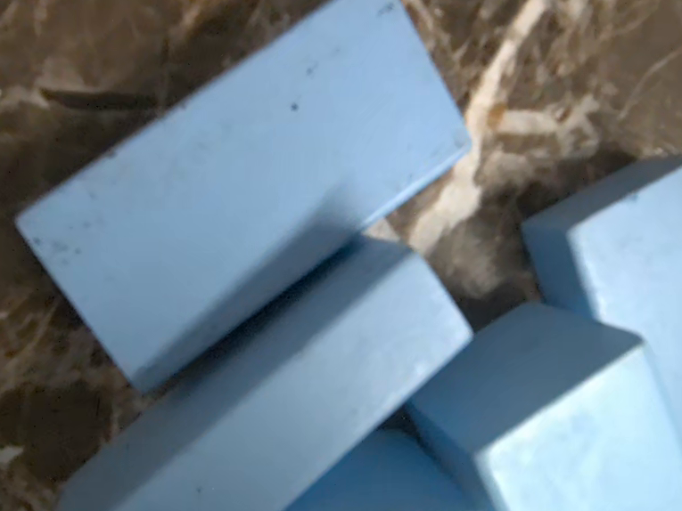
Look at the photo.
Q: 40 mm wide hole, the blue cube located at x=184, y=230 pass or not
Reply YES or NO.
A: YES
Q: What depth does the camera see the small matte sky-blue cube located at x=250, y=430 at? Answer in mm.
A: 75 mm
